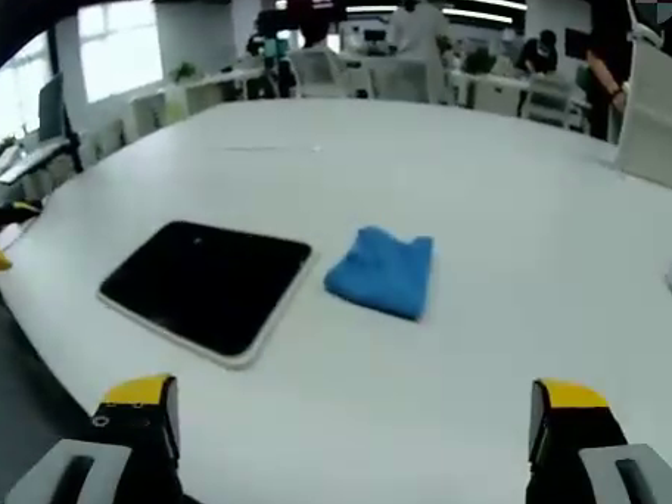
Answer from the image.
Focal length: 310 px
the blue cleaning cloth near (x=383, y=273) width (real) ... 8.6 cm
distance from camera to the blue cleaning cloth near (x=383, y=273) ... 28.1 cm
